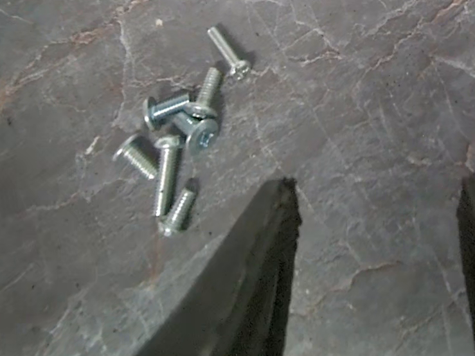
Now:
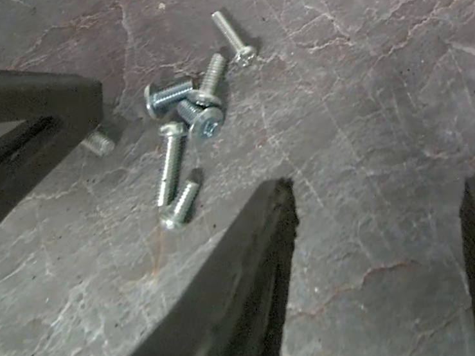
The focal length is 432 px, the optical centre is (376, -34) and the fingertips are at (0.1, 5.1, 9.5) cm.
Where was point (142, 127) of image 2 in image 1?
[140, 138]
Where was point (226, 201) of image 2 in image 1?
[221, 208]
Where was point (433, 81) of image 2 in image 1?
[417, 92]
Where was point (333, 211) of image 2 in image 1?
[324, 216]
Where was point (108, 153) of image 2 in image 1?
[107, 165]
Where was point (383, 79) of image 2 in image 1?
[370, 90]
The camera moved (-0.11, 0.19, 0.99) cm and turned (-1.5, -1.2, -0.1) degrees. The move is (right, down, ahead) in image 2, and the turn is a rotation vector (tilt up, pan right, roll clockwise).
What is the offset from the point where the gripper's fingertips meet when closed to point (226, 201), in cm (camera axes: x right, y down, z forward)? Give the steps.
Match in image 1: (221, 208)
Lens distortion: small
With the camera's turn undone = (221, 208) rotated by (1.5, 1.2, 0.1) degrees = (233, 191)
Shift in y = 191 - 201 = -10 px
Pixels from centre = 191 - (-34) = 225 px
Depth = (focal length * move down - pixels from centre * move ahead) / shift = (432 * 0.19 - 225 * 0.99) / (-10) = (82.08 - 222.75) / (-10) = -140.67 / (-10) = 14.1 cm
Right of the camera ≈ -4.9 cm
Down from the camera ≈ 7.2 cm
Offset = (right, down, depth) - fingertips = (-4.9, 7.2, 14.1) - (0.1, 5.1, 9.5) = (-5.0, 2.1, 4.6) cm
Between the fingers? no
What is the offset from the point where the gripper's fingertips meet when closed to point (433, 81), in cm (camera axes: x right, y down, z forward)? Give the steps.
Match in image 1: (417, 92)
Lens distortion: small
With the camera's turn undone = (417, 92) rotated by (1.5, 1.2, 0.1) degrees = (426, 80)
Shift in x = 426 - 433 = -7 px, too small to triangulate
Estimated depth ≈ 13.6 cm
Right of the camera ≈ 1.8 cm
Down from the camera ≈ 3.4 cm
Offset = (right, down, depth) - fingertips = (1.8, 3.4, 13.6) - (0.1, 5.1, 9.5) = (1.7, -1.7, 4.1) cm
Between the fingers? no
